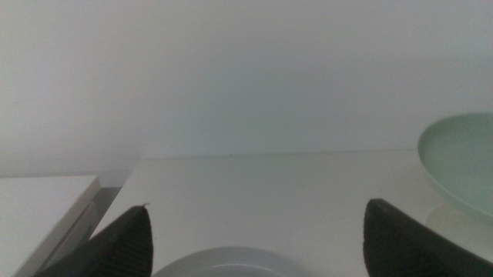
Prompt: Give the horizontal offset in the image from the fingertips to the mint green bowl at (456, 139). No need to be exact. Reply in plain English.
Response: Looks like 26 cm to the right.

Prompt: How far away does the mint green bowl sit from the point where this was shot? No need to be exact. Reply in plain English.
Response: About 44 cm.

